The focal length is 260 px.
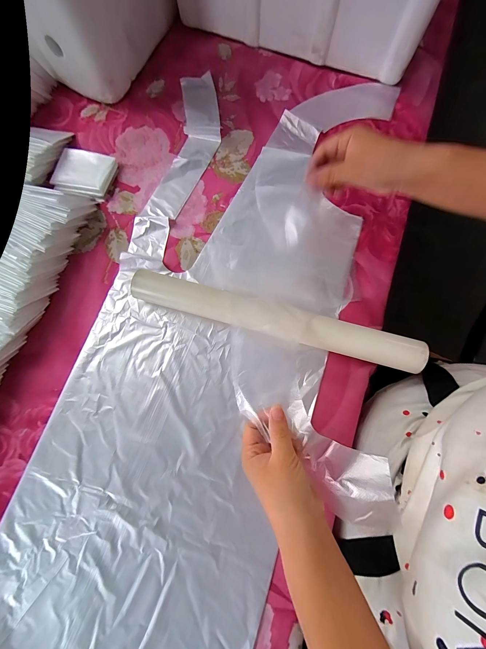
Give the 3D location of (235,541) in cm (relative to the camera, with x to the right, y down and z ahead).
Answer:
(-0.9, 24.0, 28.7)

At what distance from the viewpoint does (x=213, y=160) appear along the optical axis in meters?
0.398

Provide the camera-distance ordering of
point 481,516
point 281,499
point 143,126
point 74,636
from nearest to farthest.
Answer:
point 481,516 → point 281,499 → point 74,636 → point 143,126

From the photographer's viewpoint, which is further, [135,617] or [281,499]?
[135,617]

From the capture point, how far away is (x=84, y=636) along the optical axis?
269 millimetres

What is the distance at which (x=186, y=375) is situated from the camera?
0.330 meters

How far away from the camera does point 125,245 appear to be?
0.373 m

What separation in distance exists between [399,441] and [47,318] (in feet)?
1.517

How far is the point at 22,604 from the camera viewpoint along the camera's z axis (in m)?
0.274

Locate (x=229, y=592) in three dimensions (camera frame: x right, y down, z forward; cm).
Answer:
(-1.4, 28.4, 27.6)

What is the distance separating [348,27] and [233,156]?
0.767 ft

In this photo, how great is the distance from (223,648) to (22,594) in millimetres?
219

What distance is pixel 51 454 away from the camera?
0.308 meters

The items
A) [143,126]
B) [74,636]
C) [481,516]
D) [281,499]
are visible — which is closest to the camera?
[481,516]

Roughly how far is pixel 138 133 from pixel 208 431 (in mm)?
456

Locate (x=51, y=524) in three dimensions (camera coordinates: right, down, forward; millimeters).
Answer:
(-216, 226, 293)

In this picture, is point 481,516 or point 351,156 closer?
point 481,516

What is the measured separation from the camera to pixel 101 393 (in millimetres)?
324

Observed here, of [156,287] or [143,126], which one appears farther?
[143,126]

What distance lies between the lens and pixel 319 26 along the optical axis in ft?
1.241

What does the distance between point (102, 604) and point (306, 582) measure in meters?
0.230

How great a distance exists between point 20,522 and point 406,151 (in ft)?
1.916

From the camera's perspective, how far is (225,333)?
342mm
